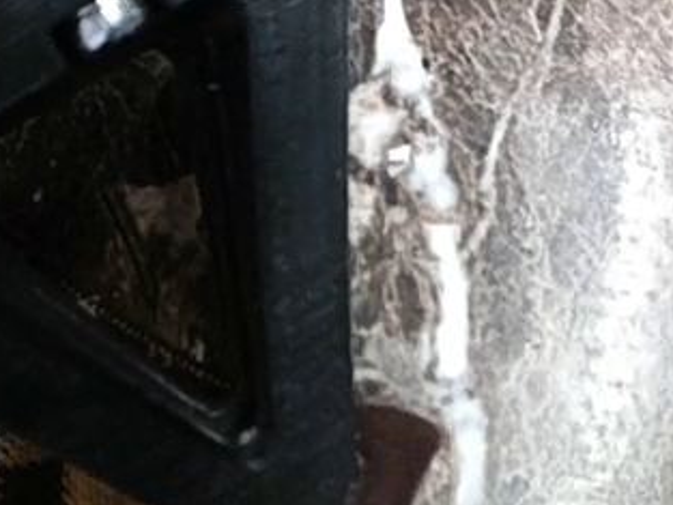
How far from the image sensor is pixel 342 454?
82mm

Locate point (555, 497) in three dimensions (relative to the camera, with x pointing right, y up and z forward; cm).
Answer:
(3.4, -3.7, 10.5)

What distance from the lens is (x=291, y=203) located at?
0.068m

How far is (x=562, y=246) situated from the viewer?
11.4 centimetres

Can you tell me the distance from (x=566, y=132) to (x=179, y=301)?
0.226 feet

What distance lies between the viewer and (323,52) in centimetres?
6.3

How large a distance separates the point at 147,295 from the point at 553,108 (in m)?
0.073

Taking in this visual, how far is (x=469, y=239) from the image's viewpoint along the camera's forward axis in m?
0.114

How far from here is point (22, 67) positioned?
0.169 ft

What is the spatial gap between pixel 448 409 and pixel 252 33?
0.069 meters

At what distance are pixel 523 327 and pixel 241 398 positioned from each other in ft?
0.168

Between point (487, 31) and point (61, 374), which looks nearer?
point (61, 374)

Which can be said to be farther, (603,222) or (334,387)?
(603,222)

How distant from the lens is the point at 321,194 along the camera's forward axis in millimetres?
69

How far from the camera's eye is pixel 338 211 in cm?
7.1

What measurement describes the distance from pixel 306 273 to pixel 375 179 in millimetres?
48

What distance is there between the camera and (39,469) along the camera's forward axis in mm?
105

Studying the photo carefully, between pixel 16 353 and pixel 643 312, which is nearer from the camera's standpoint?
pixel 16 353

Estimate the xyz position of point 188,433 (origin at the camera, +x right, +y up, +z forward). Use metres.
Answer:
(-0.015, -0.019, 0.073)

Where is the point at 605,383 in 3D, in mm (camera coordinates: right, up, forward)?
(42, -20, 109)
